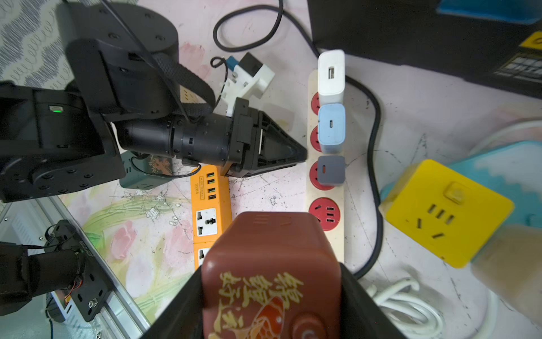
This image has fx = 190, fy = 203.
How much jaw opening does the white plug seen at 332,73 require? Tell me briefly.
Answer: Roughly 0.026 m.
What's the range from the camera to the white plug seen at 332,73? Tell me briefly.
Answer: Roughly 0.194 m.
